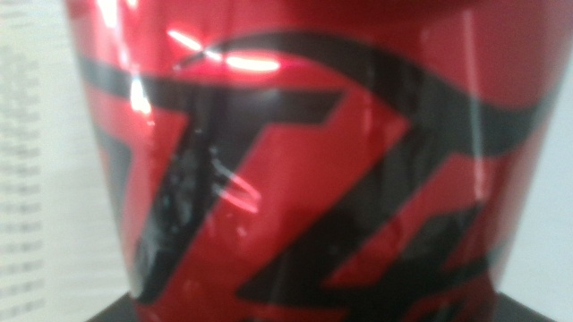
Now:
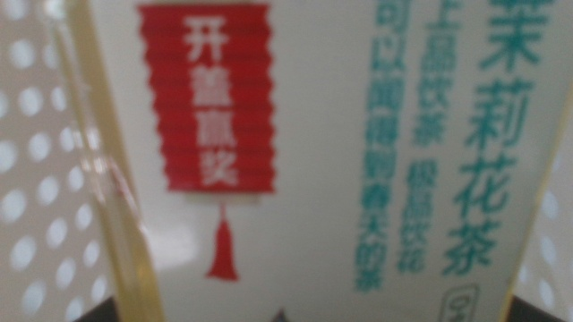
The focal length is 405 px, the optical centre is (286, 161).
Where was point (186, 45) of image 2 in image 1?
out of view
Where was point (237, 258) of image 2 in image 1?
out of view
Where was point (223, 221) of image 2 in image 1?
out of view
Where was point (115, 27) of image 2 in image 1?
out of view
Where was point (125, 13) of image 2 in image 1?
out of view
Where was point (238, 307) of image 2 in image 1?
out of view
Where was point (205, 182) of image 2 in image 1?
out of view
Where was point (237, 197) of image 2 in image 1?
out of view
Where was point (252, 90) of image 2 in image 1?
out of view
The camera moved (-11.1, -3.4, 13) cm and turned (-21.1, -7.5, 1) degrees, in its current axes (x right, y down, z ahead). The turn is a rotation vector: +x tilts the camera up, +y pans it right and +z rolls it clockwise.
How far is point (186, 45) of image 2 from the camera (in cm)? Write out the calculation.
Match in image 1: out of view, so can't triangulate
Depth ≈ 4.7 cm
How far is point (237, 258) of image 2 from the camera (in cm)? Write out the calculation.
Match in image 1: out of view, so can't triangulate
Depth ≈ 6.2 cm
